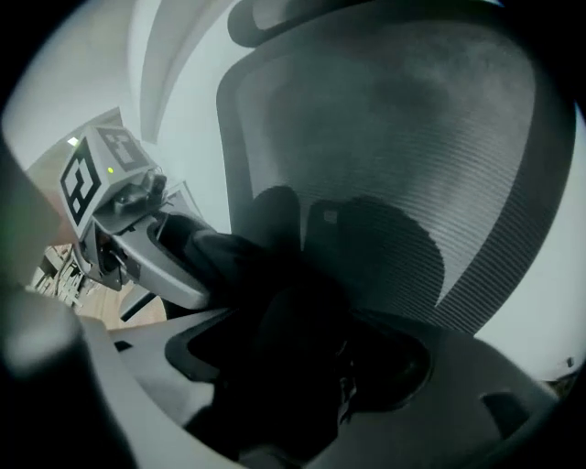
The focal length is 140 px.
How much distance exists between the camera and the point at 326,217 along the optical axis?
0.153m

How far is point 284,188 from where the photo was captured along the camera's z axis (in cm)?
18.3

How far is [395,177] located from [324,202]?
0.251ft

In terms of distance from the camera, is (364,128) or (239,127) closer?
(364,128)

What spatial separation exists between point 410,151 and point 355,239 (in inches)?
3.89

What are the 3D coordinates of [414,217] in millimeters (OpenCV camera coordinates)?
(105, -16, 98)

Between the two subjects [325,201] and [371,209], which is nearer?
[371,209]

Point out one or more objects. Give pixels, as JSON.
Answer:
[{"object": "bag", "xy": [293, 310]}]

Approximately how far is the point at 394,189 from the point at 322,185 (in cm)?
7.4

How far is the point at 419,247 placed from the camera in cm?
9.9

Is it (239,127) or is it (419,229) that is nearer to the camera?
(419,229)

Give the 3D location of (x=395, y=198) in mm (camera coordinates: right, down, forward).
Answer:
(91, -34, 106)

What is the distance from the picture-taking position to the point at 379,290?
0.125m

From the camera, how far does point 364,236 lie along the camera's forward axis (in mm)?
129

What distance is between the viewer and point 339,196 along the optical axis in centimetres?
14.0

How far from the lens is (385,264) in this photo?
11.9 cm

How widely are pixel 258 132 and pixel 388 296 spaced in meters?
0.289

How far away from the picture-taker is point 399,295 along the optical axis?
4.42 inches
